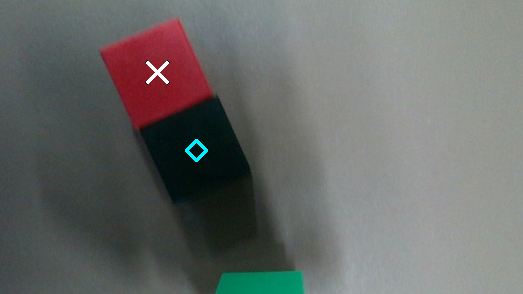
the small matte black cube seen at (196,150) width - 3.4 cm.
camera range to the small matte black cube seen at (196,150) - 14.5 cm.
